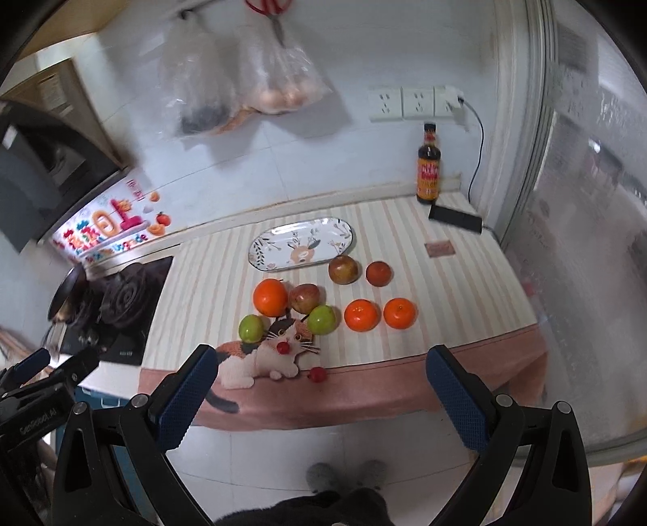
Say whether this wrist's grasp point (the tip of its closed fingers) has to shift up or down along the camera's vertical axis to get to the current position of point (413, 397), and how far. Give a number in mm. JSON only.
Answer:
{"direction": "down", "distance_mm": 185}

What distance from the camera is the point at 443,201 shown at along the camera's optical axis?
0.676 m

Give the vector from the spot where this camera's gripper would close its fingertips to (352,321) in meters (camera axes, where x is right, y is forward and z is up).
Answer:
(0.059, 0.346, -0.053)

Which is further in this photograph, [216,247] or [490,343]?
[216,247]

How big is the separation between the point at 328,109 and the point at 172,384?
62.6 cm

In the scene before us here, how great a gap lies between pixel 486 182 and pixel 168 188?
3.111 ft

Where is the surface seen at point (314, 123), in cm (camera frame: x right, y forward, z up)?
(-1.7, 54.0, 37.7)

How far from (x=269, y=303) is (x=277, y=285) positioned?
0.139 feet

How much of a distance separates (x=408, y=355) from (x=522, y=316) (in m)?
0.293

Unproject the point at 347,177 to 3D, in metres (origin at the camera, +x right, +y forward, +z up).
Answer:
(0.076, 0.679, 0.282)

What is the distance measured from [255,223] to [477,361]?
2.353 ft

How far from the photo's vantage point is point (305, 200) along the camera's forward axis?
72.6 cm

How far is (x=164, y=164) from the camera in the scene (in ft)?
1.873

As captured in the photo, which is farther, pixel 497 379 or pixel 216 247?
pixel 216 247

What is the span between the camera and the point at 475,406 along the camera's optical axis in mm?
65

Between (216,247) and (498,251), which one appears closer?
(498,251)

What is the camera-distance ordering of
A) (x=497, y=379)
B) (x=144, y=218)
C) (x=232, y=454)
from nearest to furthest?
(x=497, y=379), (x=144, y=218), (x=232, y=454)

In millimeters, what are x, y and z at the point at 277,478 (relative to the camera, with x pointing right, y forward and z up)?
(-214, 904, -983)

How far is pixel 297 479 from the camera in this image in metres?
0.893

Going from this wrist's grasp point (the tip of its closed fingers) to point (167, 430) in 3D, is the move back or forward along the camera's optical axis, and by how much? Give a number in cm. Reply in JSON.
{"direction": "back", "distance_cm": 6.7}

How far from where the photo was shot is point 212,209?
0.731m

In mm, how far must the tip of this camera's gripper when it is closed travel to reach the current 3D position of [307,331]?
395

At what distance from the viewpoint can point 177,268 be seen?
28.54 inches

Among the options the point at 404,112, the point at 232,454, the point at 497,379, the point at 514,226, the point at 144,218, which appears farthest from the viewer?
the point at 232,454

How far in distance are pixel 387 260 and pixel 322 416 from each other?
37.6 cm

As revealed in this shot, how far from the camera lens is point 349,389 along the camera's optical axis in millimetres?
427

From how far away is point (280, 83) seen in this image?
14.75 inches
